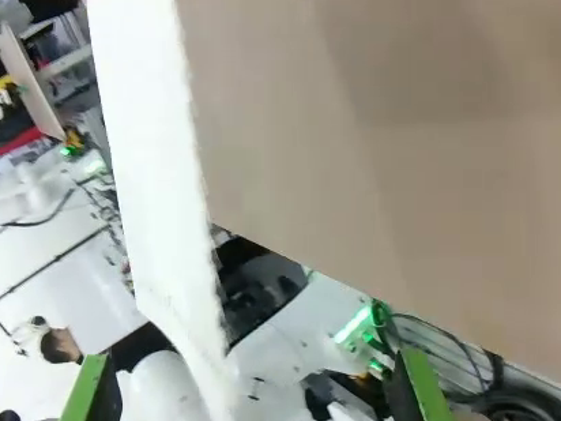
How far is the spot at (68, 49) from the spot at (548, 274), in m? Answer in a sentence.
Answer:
The distance separating the spot at (68, 49) and the spot at (548, 274) is roughly 4.373 m.
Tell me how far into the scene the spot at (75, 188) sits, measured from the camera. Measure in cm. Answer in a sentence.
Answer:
Seen from the camera, the spot at (75, 188) lies at a depth of 238.1 cm.
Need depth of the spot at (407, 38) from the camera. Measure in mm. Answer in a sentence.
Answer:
In this image, the depth of the spot at (407, 38) is roughly 251 mm.
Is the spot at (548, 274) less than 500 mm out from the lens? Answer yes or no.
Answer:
Yes.
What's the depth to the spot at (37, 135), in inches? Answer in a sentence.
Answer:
In camera coordinates, the spot at (37, 135) has a depth of 140.9 in.
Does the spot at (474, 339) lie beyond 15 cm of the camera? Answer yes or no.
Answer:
Yes.
